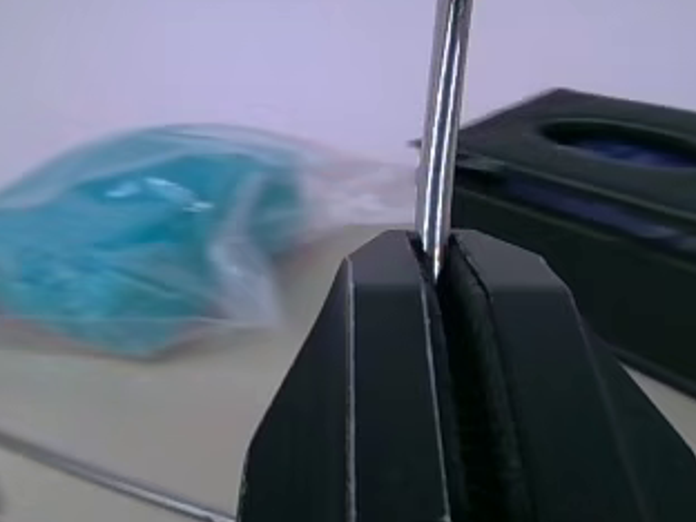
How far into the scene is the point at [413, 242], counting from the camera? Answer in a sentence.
In this image, the depth of the point at [413, 242] is roughly 9.5cm.
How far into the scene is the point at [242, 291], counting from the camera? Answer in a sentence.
In this image, the depth of the point at [242, 291] is roughly 57.3cm.
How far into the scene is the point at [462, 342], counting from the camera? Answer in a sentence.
In this image, the depth of the point at [462, 342] is roughly 7.7cm.
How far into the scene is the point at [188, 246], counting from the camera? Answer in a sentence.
In this image, the depth of the point at [188, 246] is roughly 57.1cm.
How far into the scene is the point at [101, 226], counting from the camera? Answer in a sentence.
In this image, the depth of the point at [101, 226] is roughly 55.6cm.
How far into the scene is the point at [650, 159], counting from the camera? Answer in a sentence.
In this image, the depth of the point at [650, 159] is roughly 46.5cm.
